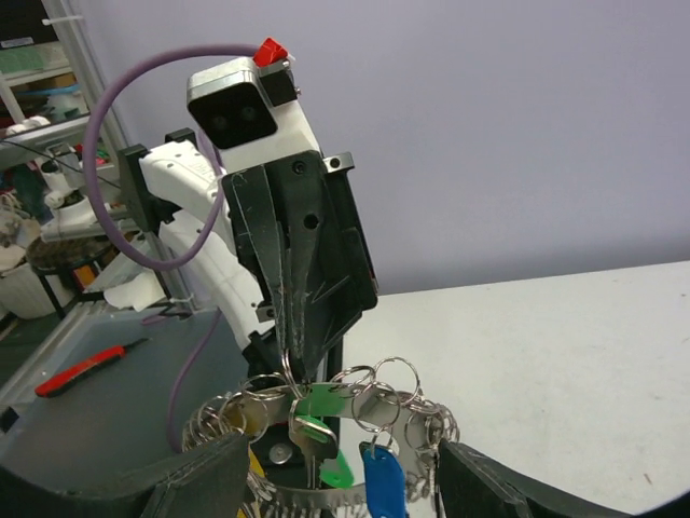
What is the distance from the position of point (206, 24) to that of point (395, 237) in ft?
1.526

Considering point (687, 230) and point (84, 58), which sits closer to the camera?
point (84, 58)

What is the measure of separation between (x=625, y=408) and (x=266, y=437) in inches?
18.30

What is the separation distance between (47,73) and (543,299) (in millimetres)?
3264

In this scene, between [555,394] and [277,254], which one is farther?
[555,394]

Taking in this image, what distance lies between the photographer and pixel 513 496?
0.083m

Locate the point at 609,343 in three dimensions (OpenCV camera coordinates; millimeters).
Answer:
(395, 128, 623)

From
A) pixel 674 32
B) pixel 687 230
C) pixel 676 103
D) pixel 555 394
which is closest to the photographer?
pixel 555 394

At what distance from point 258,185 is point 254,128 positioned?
3.8cm

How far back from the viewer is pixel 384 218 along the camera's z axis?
77.8 cm

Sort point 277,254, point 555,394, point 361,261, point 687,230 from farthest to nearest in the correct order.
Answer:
point 687,230, point 555,394, point 361,261, point 277,254

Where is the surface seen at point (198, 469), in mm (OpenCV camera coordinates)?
(-32, 47, 94)

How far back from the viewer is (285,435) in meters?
0.567

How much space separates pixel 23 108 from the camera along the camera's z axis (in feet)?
8.747

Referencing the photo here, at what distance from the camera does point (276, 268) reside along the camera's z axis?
0.213 metres

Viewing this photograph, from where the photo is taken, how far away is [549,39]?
0.618m

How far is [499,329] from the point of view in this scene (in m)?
0.689

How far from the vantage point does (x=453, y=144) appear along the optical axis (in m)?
0.702

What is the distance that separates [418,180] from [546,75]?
0.249 meters

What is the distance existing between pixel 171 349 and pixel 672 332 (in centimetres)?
82.0

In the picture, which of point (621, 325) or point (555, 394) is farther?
point (621, 325)

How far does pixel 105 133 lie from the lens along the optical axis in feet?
2.281

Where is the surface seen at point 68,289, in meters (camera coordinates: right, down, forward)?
(-1.545, 0.182, 2.364)
